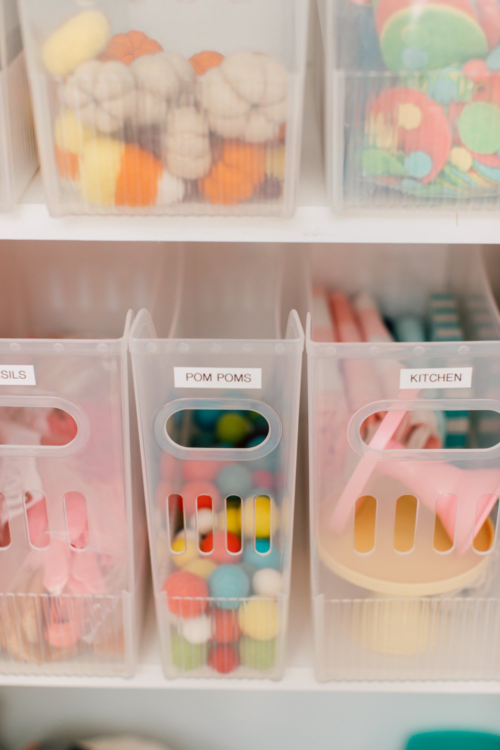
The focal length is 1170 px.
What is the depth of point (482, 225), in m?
0.611
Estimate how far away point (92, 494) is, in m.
0.672
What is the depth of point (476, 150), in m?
0.595
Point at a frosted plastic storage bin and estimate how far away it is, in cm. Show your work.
Pixel: (220, 473)
Edges: (220, 248), (220, 674)
Size in pixels = 674 - 248 = 426 px
Actual size ≈ 25.0 cm
Distance from the camera = focal length × actual size / size in pixels = 1170 × 25.0 / 426 = 68.7 cm
